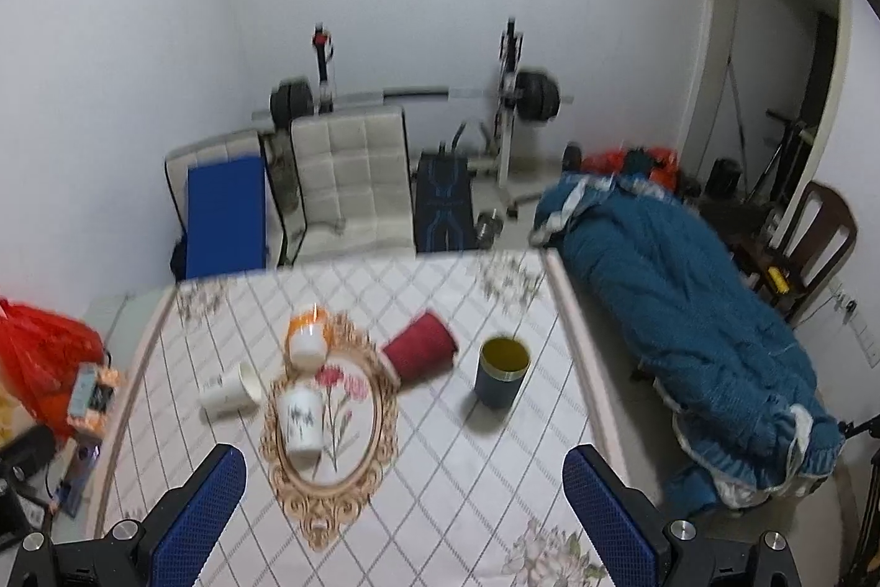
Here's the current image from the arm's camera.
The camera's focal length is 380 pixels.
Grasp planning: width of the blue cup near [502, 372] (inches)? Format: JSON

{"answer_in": 2.7}

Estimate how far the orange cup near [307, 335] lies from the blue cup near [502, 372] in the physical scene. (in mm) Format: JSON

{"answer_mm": 316}

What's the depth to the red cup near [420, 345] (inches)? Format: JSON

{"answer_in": 23.2}

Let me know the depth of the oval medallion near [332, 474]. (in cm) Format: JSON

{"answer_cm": 54.1}

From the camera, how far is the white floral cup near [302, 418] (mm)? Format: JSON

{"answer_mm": 532}

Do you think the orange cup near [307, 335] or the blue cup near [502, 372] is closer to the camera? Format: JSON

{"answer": "blue cup"}

